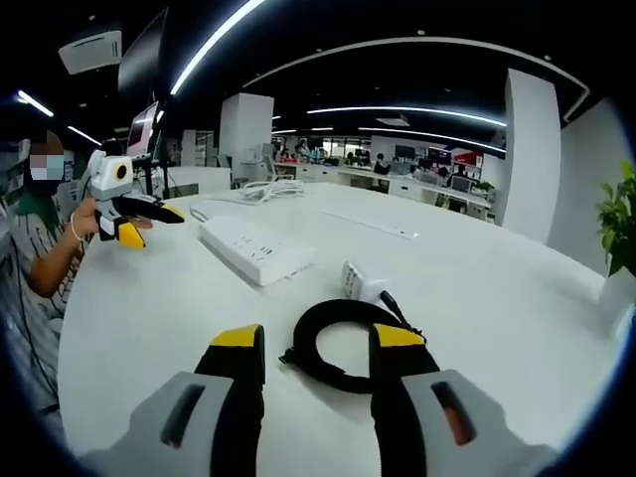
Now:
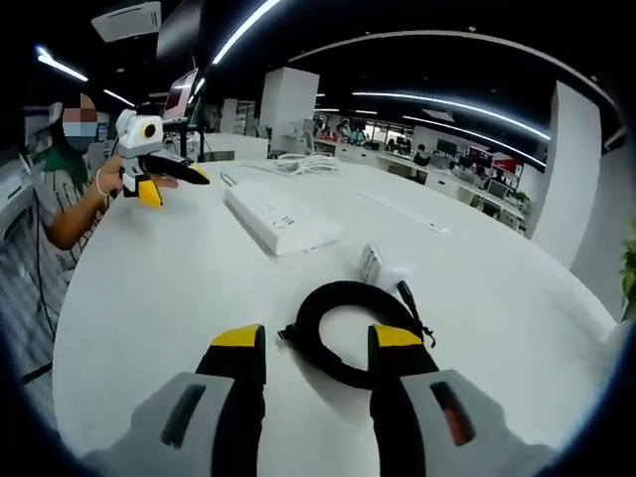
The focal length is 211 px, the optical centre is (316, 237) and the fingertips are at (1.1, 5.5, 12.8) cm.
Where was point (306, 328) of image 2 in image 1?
[304, 348]
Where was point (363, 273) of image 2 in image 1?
[346, 290]
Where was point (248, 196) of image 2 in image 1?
[221, 230]
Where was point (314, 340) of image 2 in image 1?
[313, 357]
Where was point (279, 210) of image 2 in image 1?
[256, 241]
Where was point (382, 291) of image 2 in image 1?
[366, 303]
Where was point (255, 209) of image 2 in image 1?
[232, 242]
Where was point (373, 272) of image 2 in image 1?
[355, 288]
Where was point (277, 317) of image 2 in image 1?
[274, 342]
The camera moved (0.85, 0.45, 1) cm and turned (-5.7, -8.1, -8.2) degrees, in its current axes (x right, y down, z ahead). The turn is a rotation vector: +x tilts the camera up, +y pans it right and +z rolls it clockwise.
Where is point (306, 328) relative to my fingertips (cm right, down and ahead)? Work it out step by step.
Same point in image 1: (304, 348)
Lens distortion: too large to triangulate
Estimated depth ≈ 13.4 cm
Right of the camera ≈ -0.7 cm
Down from the camera ≈ 6.2 cm
From the fingertips = (right, down, depth) - fingertips = (-0.7, 6.2, 13.4) - (1.1, 5.5, 12.8) = (-1.8, 0.7, 0.6) cm
If I closed now, would that point be between the fingertips? maybe
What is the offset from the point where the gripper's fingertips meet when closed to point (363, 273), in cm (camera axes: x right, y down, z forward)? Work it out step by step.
Same point in image 1: (346, 290)
Lens distortion: small
Without the rotation = (346, 290) rotated by (5.7, 8.1, 8.2) degrees = (370, 275)
Shift in x = 370 - 363 = 7 px, too small to triangulate
Estimated depth ≈ 21.0 cm
Right of the camera ≈ 4.8 cm
Down from the camera ≈ 3.7 cm
From the fingertips = (right, down, depth) - fingertips = (4.8, 3.7, 21.0) - (1.1, 5.5, 12.8) = (3.7, -1.8, 8.2) cm
If I closed now, would that point be between the fingertips? no
